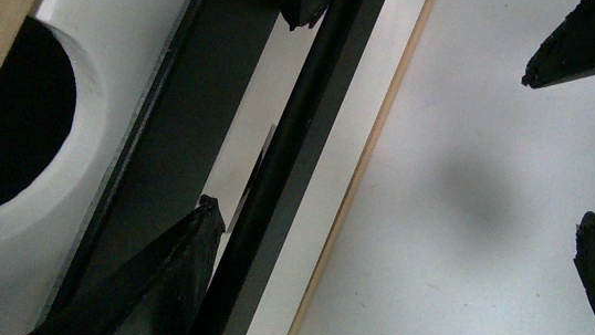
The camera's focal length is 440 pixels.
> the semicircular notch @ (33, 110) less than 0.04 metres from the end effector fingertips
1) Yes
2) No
2
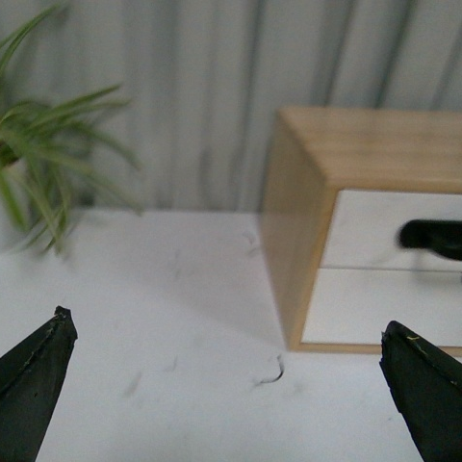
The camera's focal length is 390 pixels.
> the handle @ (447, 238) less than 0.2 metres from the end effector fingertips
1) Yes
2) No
2
